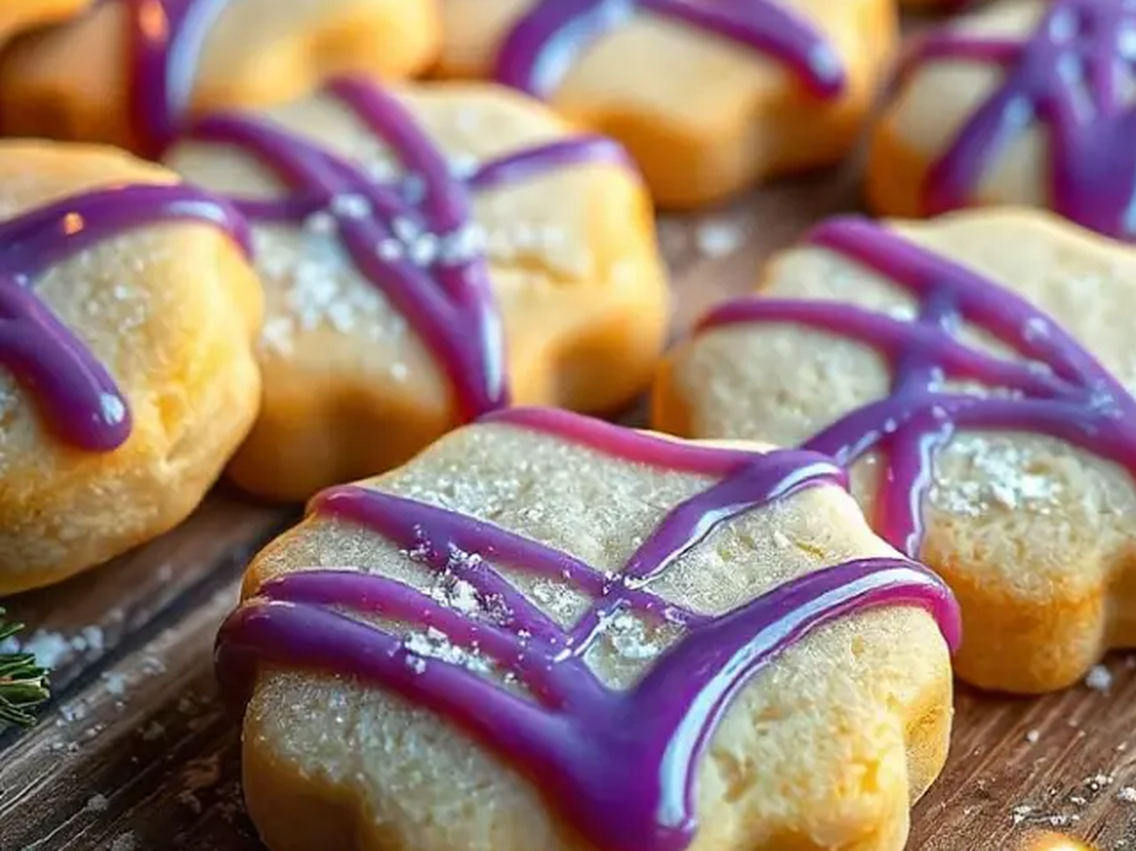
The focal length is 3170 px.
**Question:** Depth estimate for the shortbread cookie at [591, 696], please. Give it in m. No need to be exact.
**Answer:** 0.26 m

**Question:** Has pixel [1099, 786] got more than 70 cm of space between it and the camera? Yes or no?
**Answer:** no

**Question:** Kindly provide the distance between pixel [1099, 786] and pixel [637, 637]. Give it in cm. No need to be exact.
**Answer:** 5 cm

